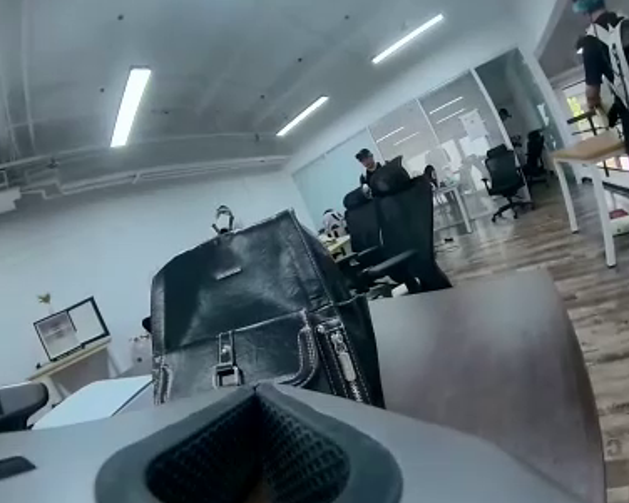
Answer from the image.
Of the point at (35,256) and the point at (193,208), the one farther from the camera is the point at (193,208).
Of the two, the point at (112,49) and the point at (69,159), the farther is the point at (69,159).
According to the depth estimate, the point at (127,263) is 10ft from the camera.
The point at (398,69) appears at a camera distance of 14ft.
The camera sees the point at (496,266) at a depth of 8ft.
